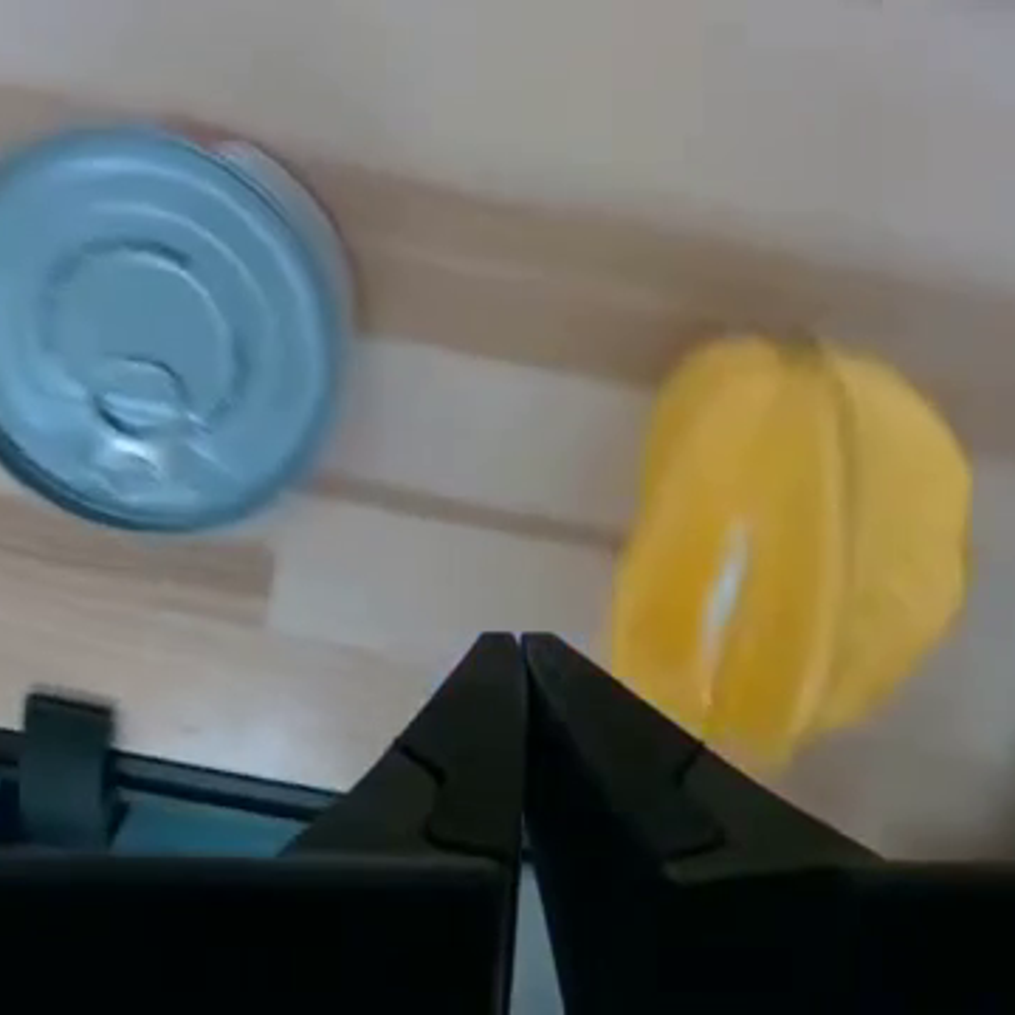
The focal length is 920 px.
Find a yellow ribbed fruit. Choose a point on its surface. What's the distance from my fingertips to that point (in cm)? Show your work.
Where the fingertips would meet: pixel (520, 667), depth ~ 10.9 cm
Yellow ribbed fruit: pixel (802, 542), depth ~ 16.5 cm
Forward = object depth - fingertip depth = 16.5 - 10.9 = 5.6 cm
Right of the fingertips ~ 5.6 cm
Down from the fingertips ~ -1.3 cm
Total distance = sqrt(forward**2 + right**2 + down**2) = sqrt(5.6**2 + 5.6**2 + (-1.3)**2) = 8.0 cm
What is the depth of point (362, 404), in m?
0.222
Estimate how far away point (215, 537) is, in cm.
24.1
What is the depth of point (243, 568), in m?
0.245
